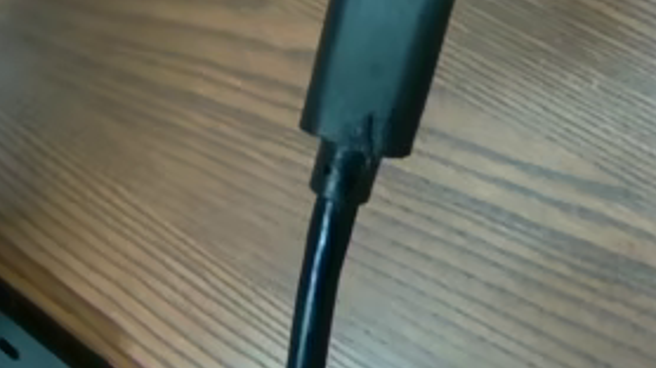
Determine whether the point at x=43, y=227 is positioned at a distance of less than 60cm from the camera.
yes
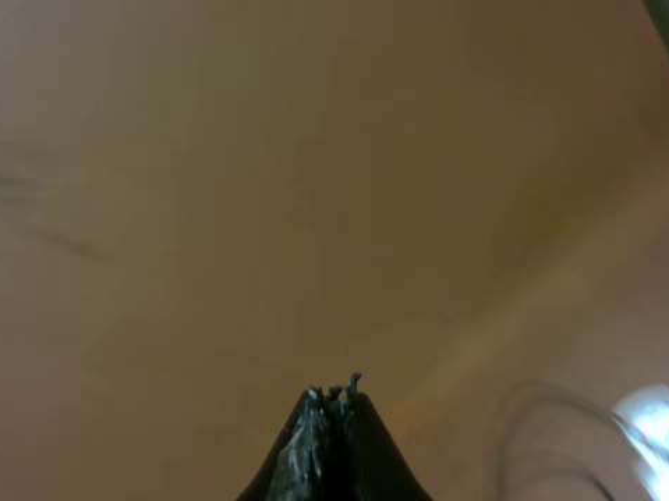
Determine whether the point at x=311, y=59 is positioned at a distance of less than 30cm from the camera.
no
